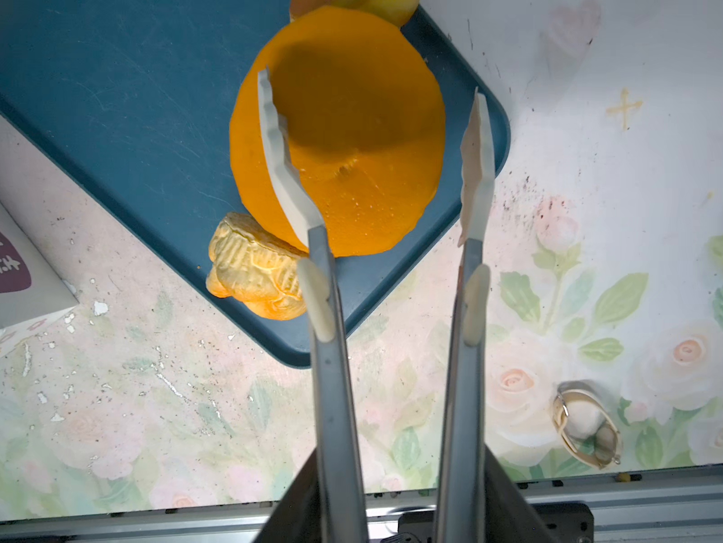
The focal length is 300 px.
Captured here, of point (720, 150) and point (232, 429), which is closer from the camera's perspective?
point (720, 150)

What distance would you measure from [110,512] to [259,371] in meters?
0.27

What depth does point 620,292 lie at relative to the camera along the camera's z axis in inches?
9.33

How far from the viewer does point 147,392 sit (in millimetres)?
339

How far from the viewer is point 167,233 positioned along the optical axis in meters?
0.29

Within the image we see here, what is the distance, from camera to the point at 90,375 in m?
0.35

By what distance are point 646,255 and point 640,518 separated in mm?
260

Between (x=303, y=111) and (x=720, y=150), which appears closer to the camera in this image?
(x=303, y=111)

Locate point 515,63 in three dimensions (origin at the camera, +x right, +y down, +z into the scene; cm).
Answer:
(11.5, -14.4, 22.1)

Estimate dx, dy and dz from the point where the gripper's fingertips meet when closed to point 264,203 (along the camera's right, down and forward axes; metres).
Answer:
(-0.061, -0.088, 0.082)

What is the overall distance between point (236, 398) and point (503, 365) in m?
0.27

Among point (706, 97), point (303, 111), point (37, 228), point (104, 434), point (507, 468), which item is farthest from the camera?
point (104, 434)

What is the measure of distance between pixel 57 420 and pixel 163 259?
238 mm

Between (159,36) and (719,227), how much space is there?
1.499 ft

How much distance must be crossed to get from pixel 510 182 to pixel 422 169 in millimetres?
114

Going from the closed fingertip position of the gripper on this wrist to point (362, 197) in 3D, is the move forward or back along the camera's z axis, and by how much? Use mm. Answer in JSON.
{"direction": "forward", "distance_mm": 78}

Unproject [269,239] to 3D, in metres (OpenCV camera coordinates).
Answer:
(-0.055, -0.018, 0.198)

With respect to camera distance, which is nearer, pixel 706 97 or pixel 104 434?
pixel 706 97

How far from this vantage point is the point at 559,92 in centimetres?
21.9

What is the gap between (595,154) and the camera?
22.2 cm

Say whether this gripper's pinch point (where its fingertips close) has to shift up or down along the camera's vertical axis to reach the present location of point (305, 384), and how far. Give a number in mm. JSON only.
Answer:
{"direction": "down", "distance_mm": 50}

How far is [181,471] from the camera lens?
1.163 feet

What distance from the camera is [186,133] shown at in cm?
26.8

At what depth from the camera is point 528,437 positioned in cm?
27.7

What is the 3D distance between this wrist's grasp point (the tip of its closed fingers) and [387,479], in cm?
26.8

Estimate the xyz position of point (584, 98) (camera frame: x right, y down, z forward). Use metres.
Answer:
(0.168, -0.122, 0.217)

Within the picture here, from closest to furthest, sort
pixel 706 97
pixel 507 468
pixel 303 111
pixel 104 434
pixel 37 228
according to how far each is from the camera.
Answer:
pixel 303 111
pixel 706 97
pixel 507 468
pixel 37 228
pixel 104 434
